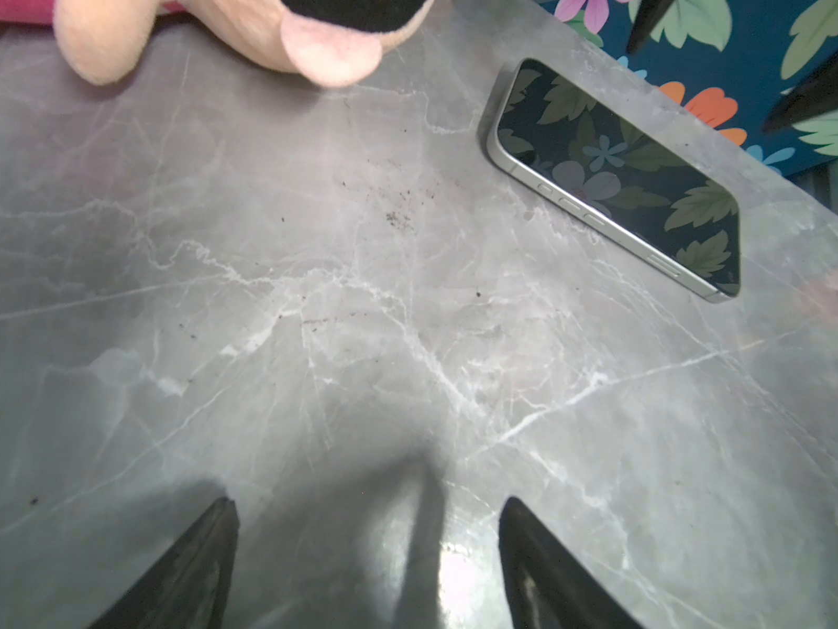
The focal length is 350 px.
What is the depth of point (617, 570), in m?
0.12
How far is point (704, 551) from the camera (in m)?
0.13
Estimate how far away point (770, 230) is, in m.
0.21
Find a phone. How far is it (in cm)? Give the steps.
Pixel: (560, 140)
Edge pixels: (501, 102), (739, 258)
Apparent span = √((739 − 501)² + (258 − 102)²) = 285 px
Physical span ≈ 14.7 cm
Depth = focal length × physical span / apparent span = 350 × 14.7 / 285 = 18.1 cm
